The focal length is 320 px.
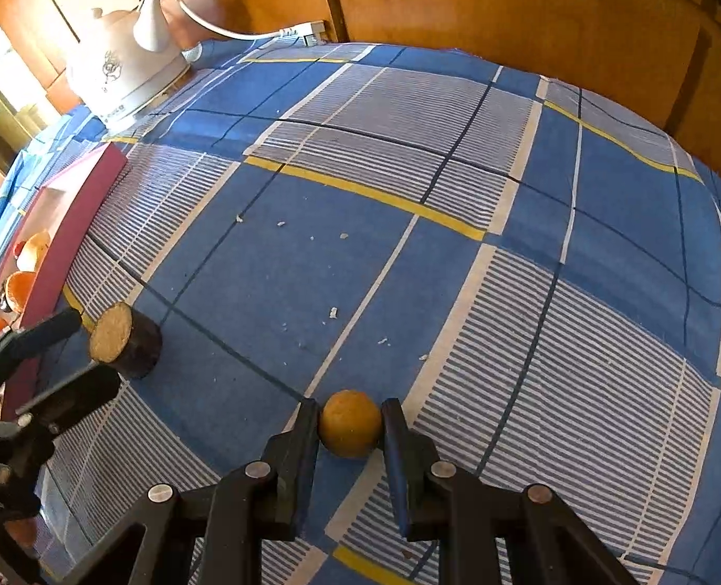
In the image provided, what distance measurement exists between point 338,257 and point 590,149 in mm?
193

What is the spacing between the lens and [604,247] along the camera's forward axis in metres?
0.136

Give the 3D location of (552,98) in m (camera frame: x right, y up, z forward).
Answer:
(0.155, 0.160, 0.192)

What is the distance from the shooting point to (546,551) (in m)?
0.042

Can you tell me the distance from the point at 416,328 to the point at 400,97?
0.587 ft

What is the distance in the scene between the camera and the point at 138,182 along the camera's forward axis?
217mm

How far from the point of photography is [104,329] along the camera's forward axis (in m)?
0.127

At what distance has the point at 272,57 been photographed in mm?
289

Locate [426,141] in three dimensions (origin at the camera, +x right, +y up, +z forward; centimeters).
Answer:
(4.1, 9.5, 18.3)

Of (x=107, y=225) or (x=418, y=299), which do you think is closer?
(x=418, y=299)

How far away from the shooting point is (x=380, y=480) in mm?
108

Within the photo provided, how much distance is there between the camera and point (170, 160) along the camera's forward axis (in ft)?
0.721

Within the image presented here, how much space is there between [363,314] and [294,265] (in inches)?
1.73

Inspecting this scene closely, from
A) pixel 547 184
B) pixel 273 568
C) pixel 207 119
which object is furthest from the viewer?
pixel 207 119

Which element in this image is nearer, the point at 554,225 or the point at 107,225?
the point at 554,225

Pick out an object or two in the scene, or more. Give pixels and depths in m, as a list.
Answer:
- small round yellow-orange fruit [349,425]: 0.100 m

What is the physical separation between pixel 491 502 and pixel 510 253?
0.370 ft

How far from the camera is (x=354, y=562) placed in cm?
9.2
